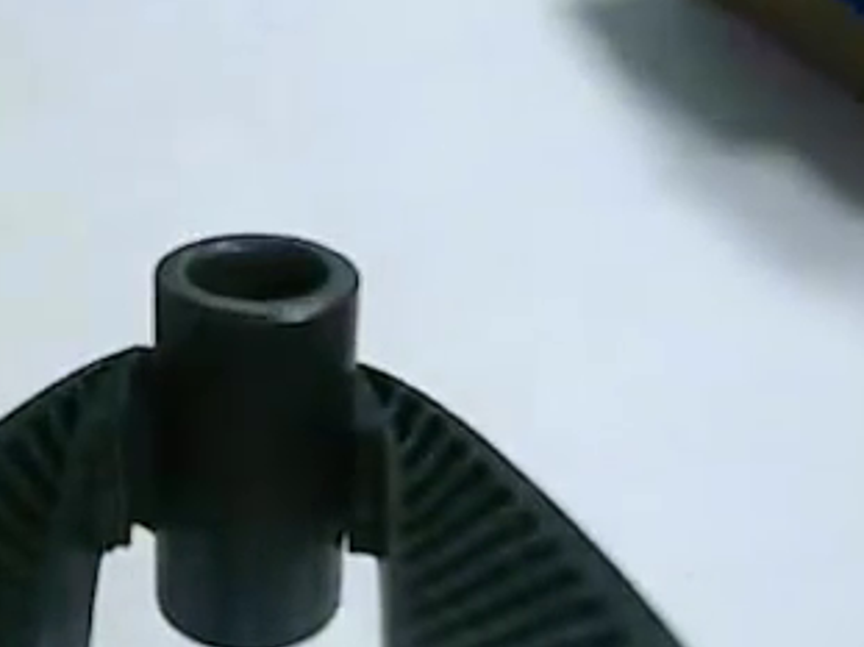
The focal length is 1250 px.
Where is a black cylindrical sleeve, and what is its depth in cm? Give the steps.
Position in the image: (256, 320)
Opposite edges: (153, 438), (348, 446)
Apparent size = √((348 − 153)² + (446 − 438)²) = 195 px
Physical size ≈ 1.9 cm
Distance from the camera = focal length × physical size / apparent size = 1250 × 1.9 / 195 = 12.2 cm
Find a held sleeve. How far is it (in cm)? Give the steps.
Position in the image: (251, 459)
Opposite edges: (156, 444), (365, 444)
Apparent size = 365 − 156 = 209 px
Physical size ≈ 2.1 cm
Distance from the camera = focal length × physical size / apparent size = 1250 × 2.1 / 209 = 12.6 cm
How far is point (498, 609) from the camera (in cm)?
9.6
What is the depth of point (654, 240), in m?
0.30
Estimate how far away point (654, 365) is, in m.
0.28
